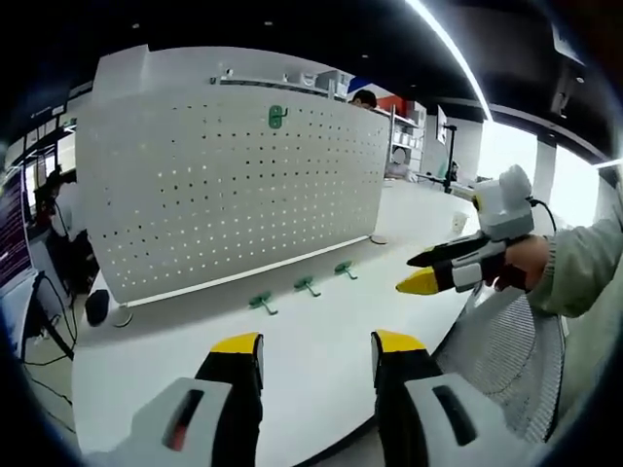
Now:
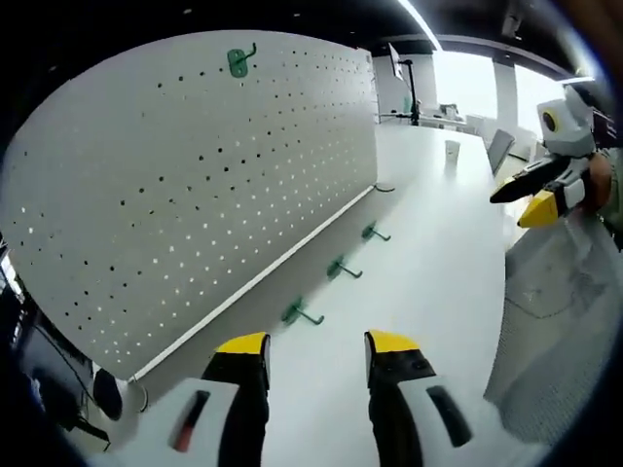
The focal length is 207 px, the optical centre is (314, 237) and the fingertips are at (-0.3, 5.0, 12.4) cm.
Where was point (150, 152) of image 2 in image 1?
[190, 164]
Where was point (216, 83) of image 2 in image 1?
[255, 127]
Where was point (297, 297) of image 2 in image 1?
[266, 292]
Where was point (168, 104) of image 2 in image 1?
[212, 135]
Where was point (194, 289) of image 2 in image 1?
[187, 264]
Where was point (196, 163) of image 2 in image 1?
[218, 181]
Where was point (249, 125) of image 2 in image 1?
[272, 163]
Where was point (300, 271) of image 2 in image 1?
[276, 279]
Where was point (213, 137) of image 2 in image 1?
[241, 166]
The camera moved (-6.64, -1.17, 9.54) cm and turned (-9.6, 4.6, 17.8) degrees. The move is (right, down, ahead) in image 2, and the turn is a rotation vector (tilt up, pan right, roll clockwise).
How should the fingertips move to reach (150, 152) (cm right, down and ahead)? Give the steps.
In image 1: (190, 164)
Lens distortion: too large to triangulate
Estimated depth ≈ 14.5 cm
Right of the camera ≈ -16.6 cm
Down from the camera ≈ -8.6 cm
From the fingertips = (right, down, depth) - fingertips = (-16.6, -8.6, 14.5) - (-0.3, 5.0, 12.4) = (-16.3, -13.6, 2.1) cm
Between the fingers? no
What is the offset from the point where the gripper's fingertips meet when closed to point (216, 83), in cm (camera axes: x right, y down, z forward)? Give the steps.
In image 1: (255, 127)
Lens distortion: too large to triangulate
Estimated depth ≈ 16.7 cm
Right of the camera ≈ -11.3 cm
Down from the camera ≈ -17.8 cm
From the fingertips = (right, down, depth) - fingertips = (-11.3, -17.8, 16.7) - (-0.3, 5.0, 12.4) = (-11.0, -22.8, 4.3) cm
Between the fingers? no
